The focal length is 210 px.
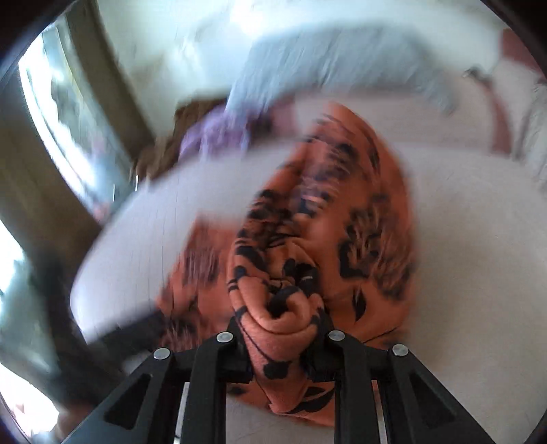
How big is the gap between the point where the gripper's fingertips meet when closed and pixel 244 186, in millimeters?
324

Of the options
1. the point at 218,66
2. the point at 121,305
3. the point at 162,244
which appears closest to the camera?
the point at 121,305

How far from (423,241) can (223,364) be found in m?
0.26

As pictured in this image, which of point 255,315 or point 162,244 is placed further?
point 162,244

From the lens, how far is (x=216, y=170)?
0.50m

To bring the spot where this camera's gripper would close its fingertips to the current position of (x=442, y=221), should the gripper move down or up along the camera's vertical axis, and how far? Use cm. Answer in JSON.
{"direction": "up", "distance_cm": 5.9}

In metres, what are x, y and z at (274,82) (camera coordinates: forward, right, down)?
(0.404, -0.003, -0.370)

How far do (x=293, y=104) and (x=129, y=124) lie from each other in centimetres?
99.6

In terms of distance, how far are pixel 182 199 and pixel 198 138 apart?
0.20 metres

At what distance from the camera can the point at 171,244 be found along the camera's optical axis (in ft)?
1.16

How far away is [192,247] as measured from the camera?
277mm

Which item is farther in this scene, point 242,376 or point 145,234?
point 145,234

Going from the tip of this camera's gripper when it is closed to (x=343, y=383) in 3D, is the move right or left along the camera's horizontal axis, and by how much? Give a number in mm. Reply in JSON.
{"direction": "right", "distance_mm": 22}

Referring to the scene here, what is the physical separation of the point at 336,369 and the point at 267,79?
1.811 ft

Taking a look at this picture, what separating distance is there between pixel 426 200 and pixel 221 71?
93.2 cm

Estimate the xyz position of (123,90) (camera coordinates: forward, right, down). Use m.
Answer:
(0.723, -0.852, -0.826)

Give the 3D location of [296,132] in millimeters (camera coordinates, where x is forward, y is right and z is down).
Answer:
(509, 55, -281)

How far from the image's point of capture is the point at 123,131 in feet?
2.71

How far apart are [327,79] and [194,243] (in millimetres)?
441

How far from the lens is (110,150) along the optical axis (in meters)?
0.80

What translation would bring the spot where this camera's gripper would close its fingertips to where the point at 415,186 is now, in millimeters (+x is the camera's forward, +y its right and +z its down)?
(165, 239, -124)

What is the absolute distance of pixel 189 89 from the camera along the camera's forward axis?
79.9cm

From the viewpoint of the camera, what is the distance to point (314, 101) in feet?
1.43

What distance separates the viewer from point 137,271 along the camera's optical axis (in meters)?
0.33

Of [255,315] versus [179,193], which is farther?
[179,193]

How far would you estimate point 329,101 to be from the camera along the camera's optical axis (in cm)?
42.0

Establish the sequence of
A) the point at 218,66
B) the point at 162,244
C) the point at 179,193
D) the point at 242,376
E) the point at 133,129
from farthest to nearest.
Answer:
the point at 133,129
the point at 218,66
the point at 179,193
the point at 162,244
the point at 242,376
